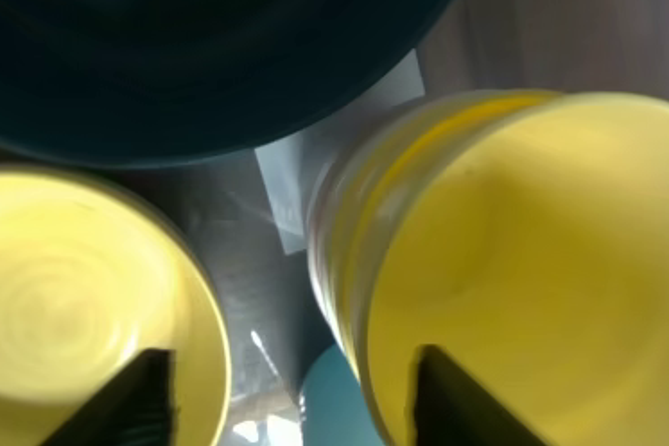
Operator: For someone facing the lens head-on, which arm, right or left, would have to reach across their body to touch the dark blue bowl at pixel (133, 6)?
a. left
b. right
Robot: a.
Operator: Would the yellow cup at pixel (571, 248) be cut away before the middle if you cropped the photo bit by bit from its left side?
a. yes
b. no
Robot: b.
